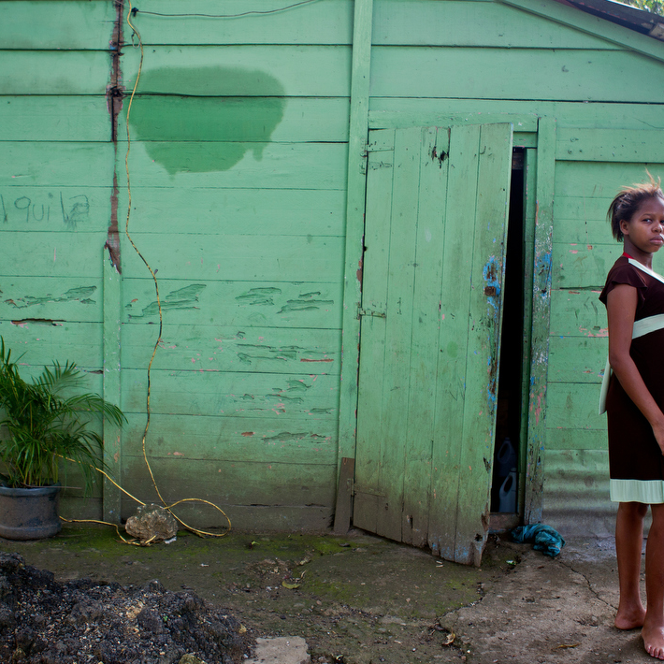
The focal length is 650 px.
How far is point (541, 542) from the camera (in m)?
3.396
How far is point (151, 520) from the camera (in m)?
3.430
